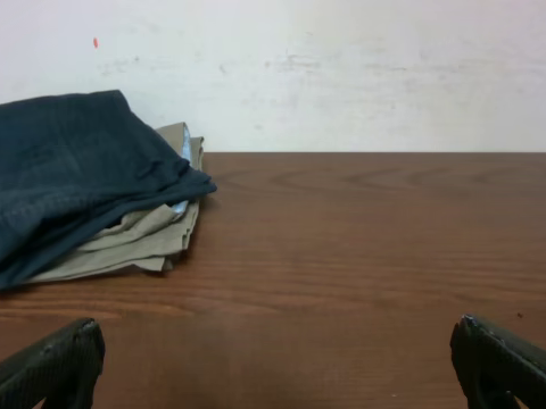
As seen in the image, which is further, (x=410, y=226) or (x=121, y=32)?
(x=121, y=32)

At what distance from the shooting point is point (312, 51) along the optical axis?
0.547 m

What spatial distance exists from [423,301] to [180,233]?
9.36 inches

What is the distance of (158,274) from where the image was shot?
0.361 metres

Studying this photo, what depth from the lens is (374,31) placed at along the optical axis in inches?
21.15

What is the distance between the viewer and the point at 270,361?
281mm

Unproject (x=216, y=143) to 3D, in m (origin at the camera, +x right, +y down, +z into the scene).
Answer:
(-0.092, -0.100, 0.609)

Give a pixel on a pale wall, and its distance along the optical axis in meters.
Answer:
(369, 69), 0.564 meters

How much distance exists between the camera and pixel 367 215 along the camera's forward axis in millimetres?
463

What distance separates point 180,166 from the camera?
1.422 feet

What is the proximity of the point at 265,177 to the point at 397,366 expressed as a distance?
0.325m

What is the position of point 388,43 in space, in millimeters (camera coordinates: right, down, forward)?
(172, -240, 546)

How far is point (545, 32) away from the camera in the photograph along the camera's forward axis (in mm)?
552

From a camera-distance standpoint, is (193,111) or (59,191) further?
(193,111)

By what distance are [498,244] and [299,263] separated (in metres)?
0.234

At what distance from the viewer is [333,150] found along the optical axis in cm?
62.7

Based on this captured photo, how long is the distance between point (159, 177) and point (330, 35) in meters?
0.326

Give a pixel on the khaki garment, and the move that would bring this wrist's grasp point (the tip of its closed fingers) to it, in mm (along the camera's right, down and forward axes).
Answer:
(129, 244), offset (-139, 5, 262)

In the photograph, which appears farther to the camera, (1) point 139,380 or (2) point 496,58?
(2) point 496,58
